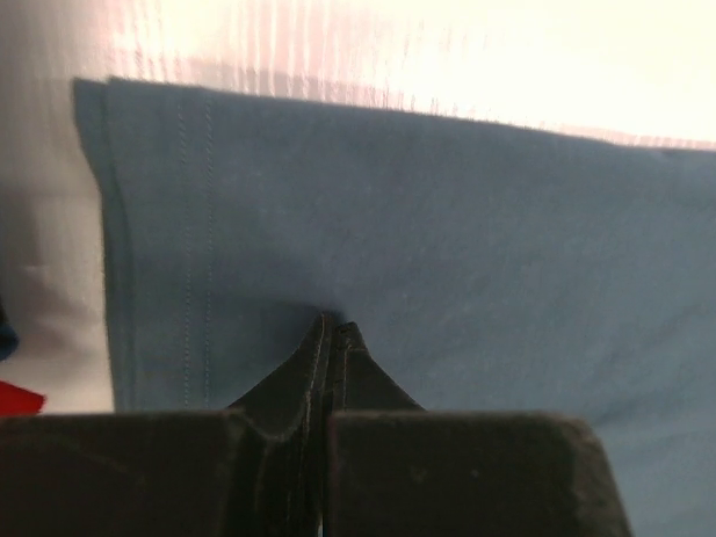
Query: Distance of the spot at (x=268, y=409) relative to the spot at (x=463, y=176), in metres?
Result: Approx. 0.094m
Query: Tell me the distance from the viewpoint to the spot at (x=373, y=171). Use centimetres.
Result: Approx. 13.3cm
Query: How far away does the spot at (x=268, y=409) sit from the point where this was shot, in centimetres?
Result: Approx. 7.7cm
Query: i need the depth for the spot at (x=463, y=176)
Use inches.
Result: Approx. 5.5in
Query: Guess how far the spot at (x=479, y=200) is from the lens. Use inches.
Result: Approx. 5.6in
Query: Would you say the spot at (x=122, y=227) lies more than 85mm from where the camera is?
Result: Yep
